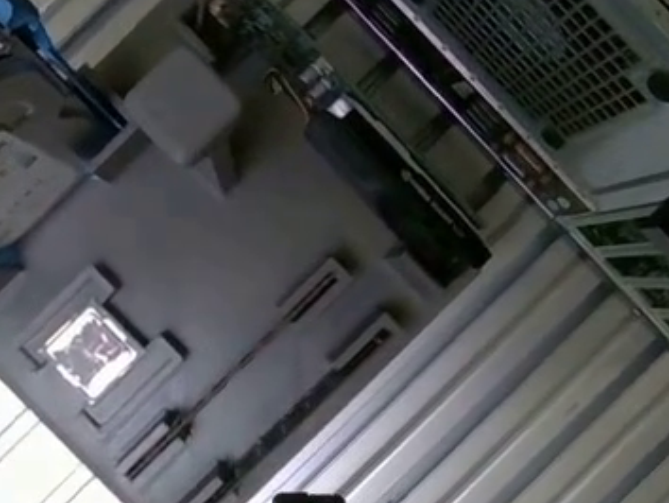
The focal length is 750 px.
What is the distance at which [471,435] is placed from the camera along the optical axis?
38.2cm

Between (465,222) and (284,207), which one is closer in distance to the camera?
(465,222)

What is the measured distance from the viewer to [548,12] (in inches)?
9.83

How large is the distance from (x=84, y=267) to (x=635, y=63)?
0.253 meters

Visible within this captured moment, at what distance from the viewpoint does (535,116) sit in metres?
0.313

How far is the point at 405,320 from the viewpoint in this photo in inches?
14.73

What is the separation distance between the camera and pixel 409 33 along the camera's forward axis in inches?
13.52

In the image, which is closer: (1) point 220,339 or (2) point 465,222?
(2) point 465,222

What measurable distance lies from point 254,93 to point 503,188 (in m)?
0.133

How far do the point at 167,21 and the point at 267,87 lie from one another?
0.060 meters

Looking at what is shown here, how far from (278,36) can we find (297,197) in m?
0.084

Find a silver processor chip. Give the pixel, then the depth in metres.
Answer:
[93, 352], 0.347 metres

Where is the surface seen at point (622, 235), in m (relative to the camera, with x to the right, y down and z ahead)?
(0.123, -0.007, 0.334)

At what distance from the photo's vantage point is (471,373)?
1.255 feet

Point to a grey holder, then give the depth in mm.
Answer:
(218, 241), 363 mm

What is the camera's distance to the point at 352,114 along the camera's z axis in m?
0.299

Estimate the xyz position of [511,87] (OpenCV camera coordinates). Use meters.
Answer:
(0.070, -0.065, 0.310)

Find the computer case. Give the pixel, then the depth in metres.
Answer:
(558, 12), 0.247 metres

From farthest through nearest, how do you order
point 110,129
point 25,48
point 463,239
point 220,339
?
1. point 220,339
2. point 110,129
3. point 463,239
4. point 25,48

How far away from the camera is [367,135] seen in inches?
11.80
